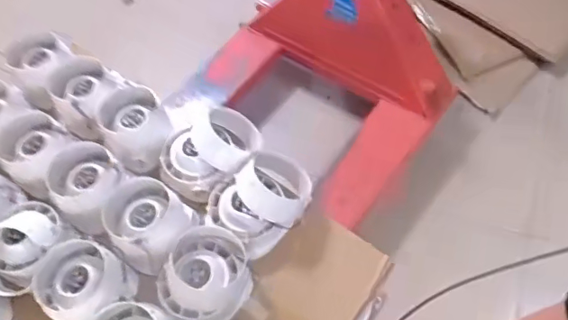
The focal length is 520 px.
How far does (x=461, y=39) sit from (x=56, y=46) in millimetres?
1170

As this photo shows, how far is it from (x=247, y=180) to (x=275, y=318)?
0.751ft

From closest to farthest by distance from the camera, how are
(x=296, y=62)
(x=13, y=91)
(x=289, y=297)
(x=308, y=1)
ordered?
1. (x=289, y=297)
2. (x=13, y=91)
3. (x=308, y=1)
4. (x=296, y=62)

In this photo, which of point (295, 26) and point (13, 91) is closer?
point (13, 91)

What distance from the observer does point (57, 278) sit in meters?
0.824

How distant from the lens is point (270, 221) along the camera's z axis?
33.54 inches

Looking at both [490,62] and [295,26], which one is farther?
[490,62]

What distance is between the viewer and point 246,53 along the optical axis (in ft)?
5.174

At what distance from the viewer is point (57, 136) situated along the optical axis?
0.947 m

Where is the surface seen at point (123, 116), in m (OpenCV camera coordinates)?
(-0.305, -0.082, 0.988)

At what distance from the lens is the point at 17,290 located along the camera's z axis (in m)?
0.860

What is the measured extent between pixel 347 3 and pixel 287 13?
18.8 centimetres

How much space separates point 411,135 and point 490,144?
261 mm

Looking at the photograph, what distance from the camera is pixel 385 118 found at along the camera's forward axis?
139.6 centimetres

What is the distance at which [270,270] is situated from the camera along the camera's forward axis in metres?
0.846

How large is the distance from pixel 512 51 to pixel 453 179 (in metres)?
0.440

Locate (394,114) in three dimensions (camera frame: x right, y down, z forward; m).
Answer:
(0.297, -0.121, 1.396)

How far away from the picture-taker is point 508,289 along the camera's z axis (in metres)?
1.070

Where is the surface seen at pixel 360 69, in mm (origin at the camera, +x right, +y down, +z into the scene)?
(209, -247, 1422)

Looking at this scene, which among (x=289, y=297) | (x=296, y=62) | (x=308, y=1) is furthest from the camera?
(x=296, y=62)

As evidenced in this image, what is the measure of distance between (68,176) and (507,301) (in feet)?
2.945

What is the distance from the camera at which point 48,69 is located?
1.051m
